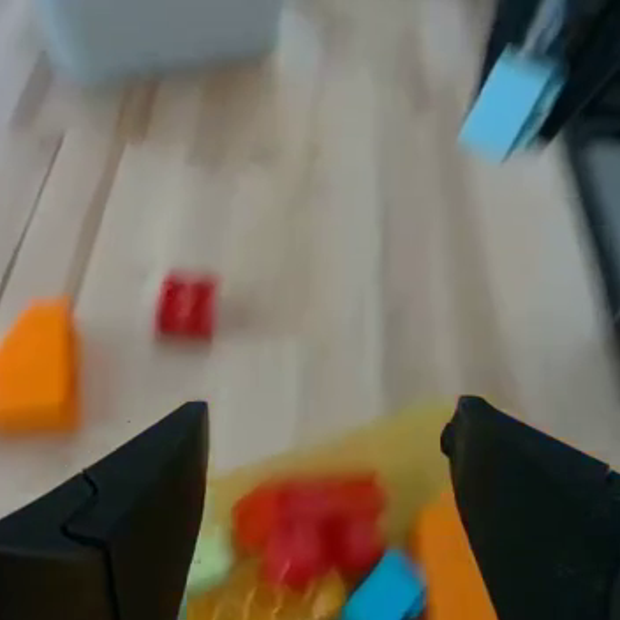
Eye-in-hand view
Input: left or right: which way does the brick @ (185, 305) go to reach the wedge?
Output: left
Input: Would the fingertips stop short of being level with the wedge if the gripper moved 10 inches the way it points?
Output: no
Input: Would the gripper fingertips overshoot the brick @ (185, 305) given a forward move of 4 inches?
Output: no
